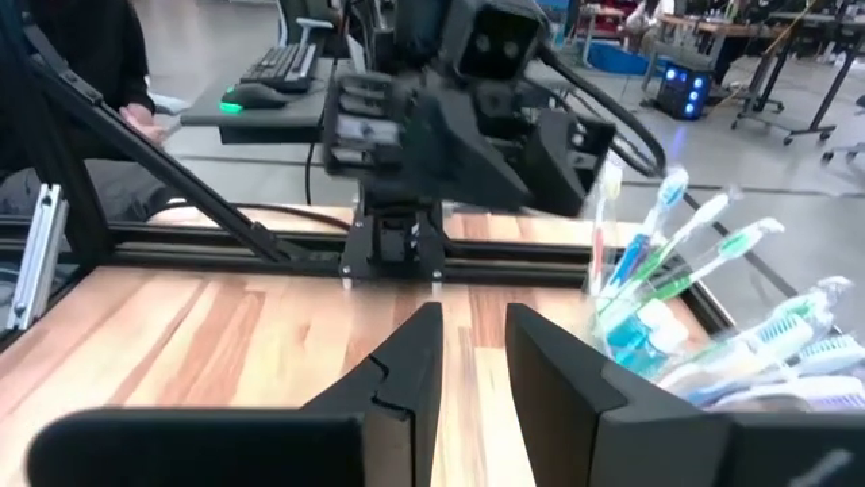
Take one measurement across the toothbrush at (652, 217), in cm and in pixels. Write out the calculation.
Actual size ~ 13.3 cm
Endpoints: (608, 285), (684, 170)
Size in the image = sqrt((684 - 608)**2 + (285 - 170)**2) = 138 px
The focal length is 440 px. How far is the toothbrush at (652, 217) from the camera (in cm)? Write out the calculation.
Depth = focal length * actual size / size in the image = 440 * 13.3 / 138 = 42.4 cm
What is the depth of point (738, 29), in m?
3.852
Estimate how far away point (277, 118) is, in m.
0.854
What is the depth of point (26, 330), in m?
0.436
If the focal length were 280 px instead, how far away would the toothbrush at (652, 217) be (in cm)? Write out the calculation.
Depth = focal length * actual size / size in the image = 280 * 13.3 / 138 = 27.0 cm
